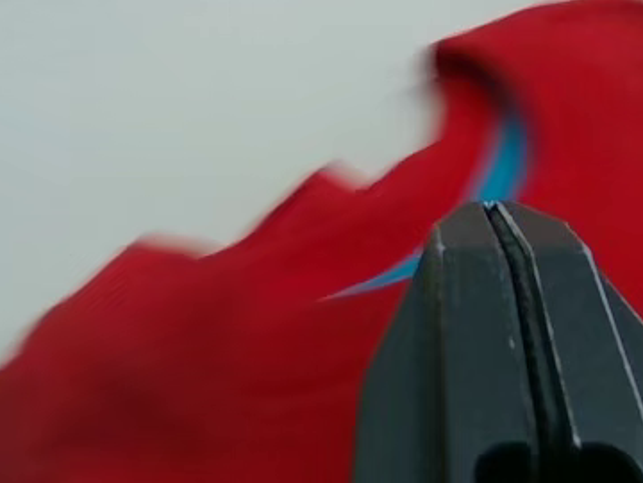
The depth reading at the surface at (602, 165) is 164 millimetres.
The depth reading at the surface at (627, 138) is 171 millimetres.
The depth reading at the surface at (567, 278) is 70 millimetres.
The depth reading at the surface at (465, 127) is 175 millimetres.
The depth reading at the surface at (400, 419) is 63 millimetres.
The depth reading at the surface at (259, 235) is 149 millimetres.
